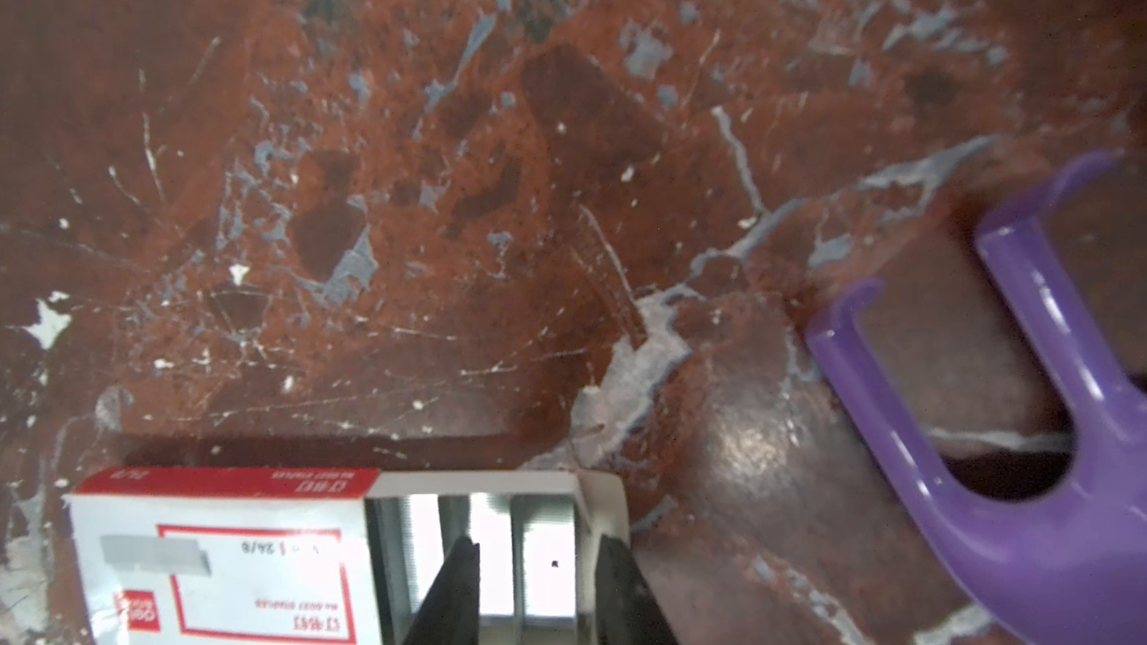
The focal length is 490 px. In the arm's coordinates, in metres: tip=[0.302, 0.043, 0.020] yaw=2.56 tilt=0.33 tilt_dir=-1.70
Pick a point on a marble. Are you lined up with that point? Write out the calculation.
Marble: pixel (382, 152)
Where the gripper would land: (532, 531)
Gap right in the picture ≈ -0.031 m
Gap up in the picture ≈ 0.072 m
Picture right, in the arm's axes = (cos(yaw), sin(yaw)) = (cos(2.56), sin(2.56)) = (-0.836, 0.549)
Picture up, in the arm's axes = (-sin(yaw), cos(yaw)) = (-0.549, -0.836)
Move = gap right · picture right + gap up · picture up = -0.031 · (-0.836, 0.549) + 0.072 · (-0.549, -0.836) = (-0.014, -0.077) m
New position = tip + move = (0.302, 0.043) + (-0.014, -0.077) = (0.288, -0.034) m
Distance to move = √((-0.014)² + (-0.077)²) = 0.078 m
Lined up (within 0.02 m)? 0.078 ≥ 0.02, so no
